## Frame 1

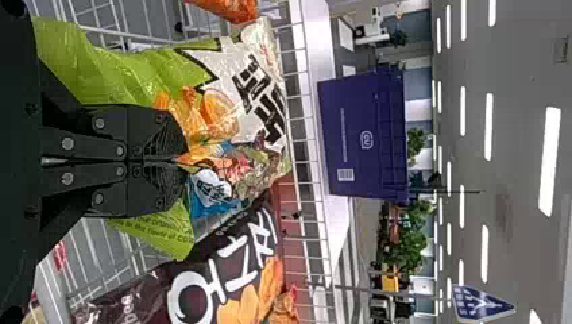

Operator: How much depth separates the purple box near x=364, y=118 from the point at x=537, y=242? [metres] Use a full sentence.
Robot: The point at x=537, y=242 is farther from the camera than the purple box near x=364, y=118 by 2.51 m.
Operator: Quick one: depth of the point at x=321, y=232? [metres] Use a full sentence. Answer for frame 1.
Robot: The z-distance from the camera to the point at x=321, y=232 is 1.16 m.
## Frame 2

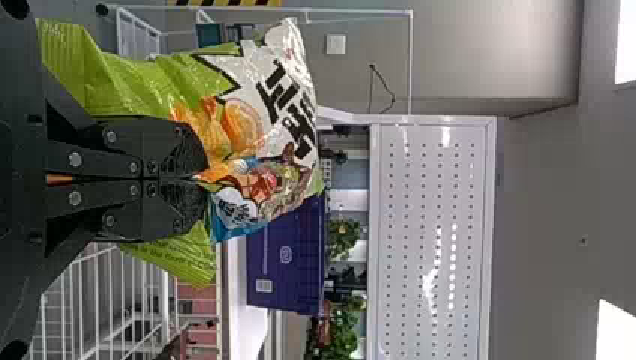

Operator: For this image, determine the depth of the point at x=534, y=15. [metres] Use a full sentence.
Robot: The estimated depth of the point at x=534, y=15 from the camera is 1.98 m.
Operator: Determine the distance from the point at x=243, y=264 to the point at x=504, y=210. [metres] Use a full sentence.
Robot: Taking depth into account, the point at x=243, y=264 and the point at x=504, y=210 are 2.48 m apart.
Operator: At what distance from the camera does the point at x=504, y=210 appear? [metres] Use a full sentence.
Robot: In this image, the depth of the point at x=504, y=210 is roughly 2.87 m.
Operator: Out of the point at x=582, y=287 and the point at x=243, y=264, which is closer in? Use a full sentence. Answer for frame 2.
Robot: Of the point at x=582, y=287 and the point at x=243, y=264, the shallower in depth is the point at x=243, y=264.
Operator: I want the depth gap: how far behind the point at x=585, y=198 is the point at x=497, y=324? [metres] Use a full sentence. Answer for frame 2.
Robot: The additional distance from the camera to the point at x=497, y=324, beyond the point at x=585, y=198, is 1.05 m.
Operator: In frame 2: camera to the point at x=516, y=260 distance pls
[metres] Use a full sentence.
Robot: From the lens, the point at x=516, y=260 is about 2.66 m away.
